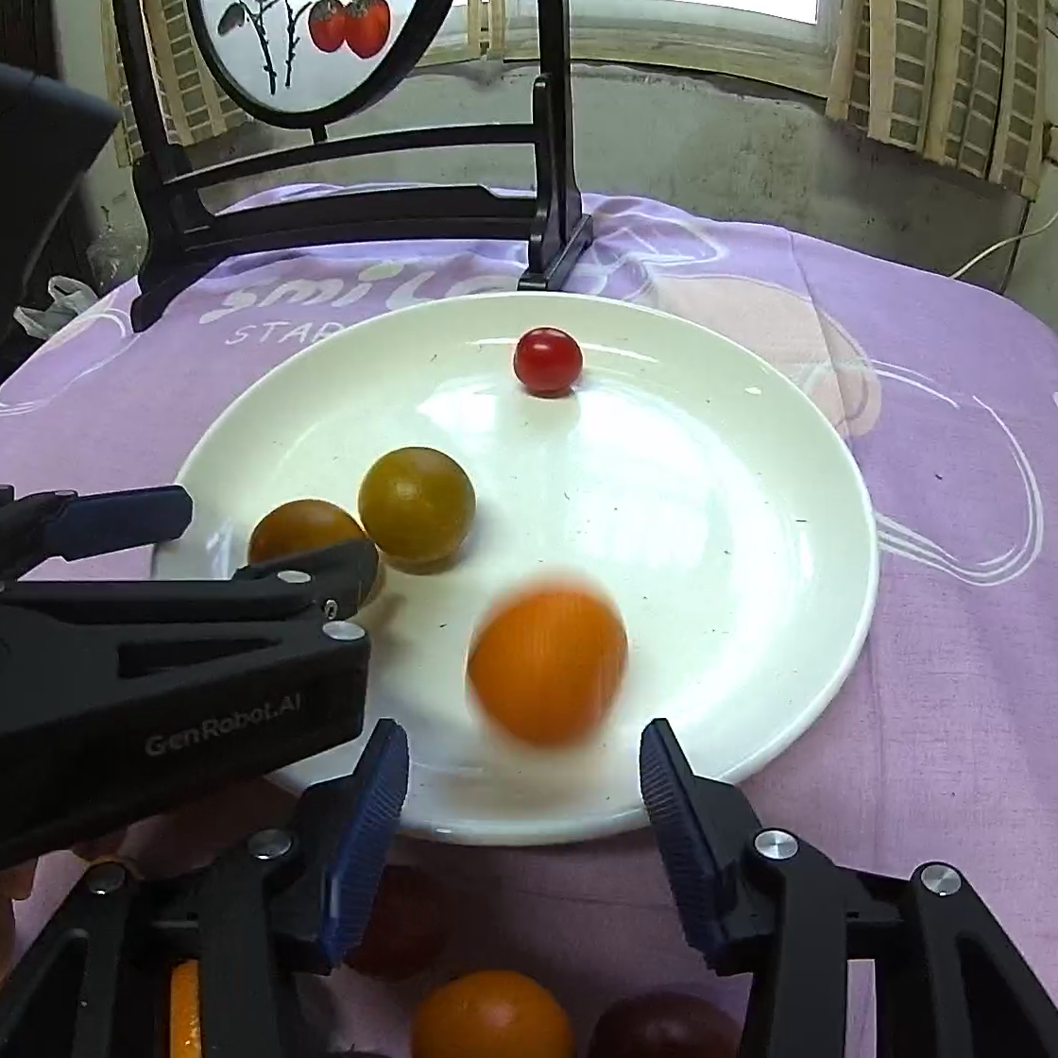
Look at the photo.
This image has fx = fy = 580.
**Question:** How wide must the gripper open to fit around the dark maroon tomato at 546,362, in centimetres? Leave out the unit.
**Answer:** 3.0

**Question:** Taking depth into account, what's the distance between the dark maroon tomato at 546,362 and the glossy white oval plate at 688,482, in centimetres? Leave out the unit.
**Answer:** 8.3

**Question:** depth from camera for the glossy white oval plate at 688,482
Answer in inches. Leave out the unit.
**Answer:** 8.6

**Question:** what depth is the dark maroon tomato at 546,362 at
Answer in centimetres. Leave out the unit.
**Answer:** 24.2

